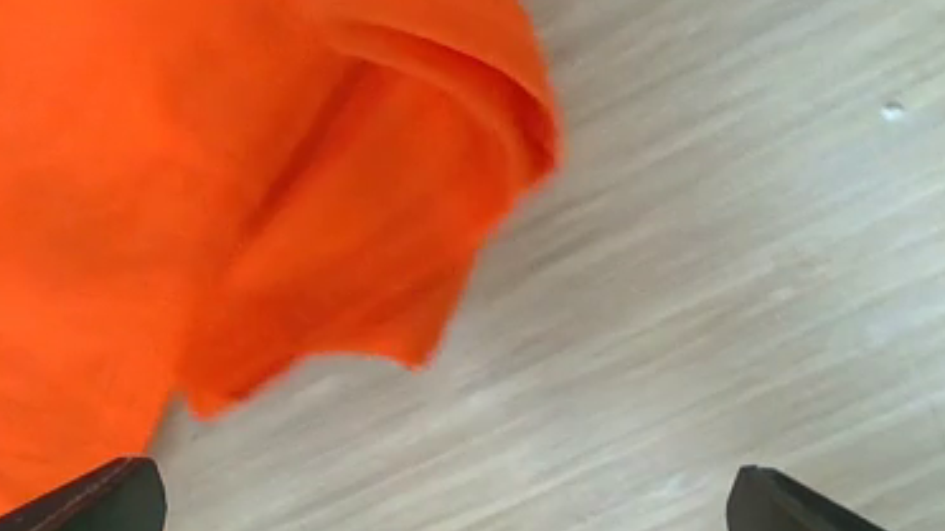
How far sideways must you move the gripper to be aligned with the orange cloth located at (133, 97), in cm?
The left-right offset of the orange cloth located at (133, 97) with respect to the end effector is 7.7 centimetres left.
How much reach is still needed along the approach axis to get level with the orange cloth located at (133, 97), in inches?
Counting only the direction the gripper points, the orange cloth located at (133, 97) is ahead of the jaw tips by 4.9 inches.
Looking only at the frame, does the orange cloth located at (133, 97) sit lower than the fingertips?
No.
